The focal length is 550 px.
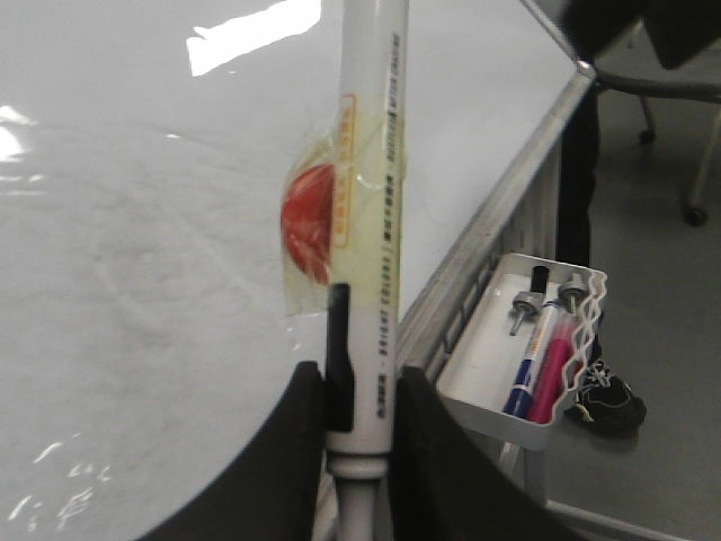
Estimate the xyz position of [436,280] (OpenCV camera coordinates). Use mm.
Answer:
(39, 16, 283)

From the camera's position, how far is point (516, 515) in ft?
0.219

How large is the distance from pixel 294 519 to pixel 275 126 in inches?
8.81

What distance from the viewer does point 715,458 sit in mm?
1199

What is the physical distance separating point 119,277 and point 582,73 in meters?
0.510

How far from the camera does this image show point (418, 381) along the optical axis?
0.344 feet

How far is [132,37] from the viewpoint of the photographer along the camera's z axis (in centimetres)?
23.9

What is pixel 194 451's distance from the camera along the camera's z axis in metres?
0.176

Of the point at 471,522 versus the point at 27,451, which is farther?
the point at 27,451

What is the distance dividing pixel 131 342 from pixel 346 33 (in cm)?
11.9

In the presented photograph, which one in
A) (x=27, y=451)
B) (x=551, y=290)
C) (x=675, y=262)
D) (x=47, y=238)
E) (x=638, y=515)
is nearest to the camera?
(x=27, y=451)

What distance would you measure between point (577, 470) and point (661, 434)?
0.222m

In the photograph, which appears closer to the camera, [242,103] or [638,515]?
[242,103]

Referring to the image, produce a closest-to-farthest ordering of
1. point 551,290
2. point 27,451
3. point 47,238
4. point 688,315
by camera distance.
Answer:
point 27,451 → point 47,238 → point 551,290 → point 688,315

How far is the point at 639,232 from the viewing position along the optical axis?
75.06 inches

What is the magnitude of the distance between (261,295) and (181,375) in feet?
0.149

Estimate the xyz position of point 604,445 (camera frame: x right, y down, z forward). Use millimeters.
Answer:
(544, 442, 1253)

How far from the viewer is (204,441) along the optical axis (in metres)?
0.179

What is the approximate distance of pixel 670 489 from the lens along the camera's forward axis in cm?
115.6

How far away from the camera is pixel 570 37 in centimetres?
20.7

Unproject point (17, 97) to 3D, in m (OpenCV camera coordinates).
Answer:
(-0.120, -0.052, 0.195)
